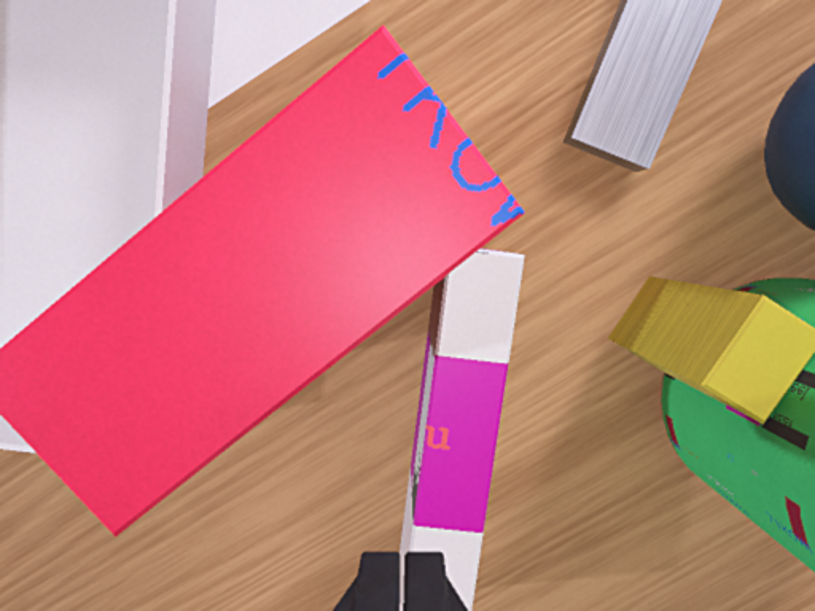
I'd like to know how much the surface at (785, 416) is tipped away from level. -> 90°
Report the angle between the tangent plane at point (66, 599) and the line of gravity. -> 90°
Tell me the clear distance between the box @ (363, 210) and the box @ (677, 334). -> 6cm
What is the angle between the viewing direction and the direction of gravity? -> 8°
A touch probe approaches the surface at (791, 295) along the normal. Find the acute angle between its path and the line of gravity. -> 90°
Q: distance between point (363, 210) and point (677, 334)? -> 10cm
